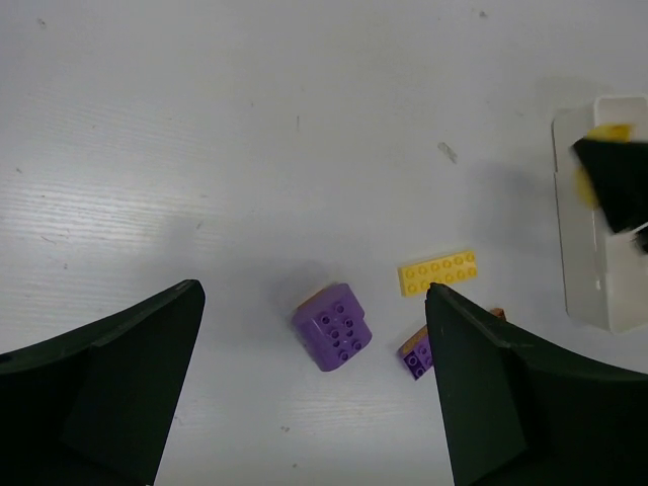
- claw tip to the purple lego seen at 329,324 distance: 0.20 m
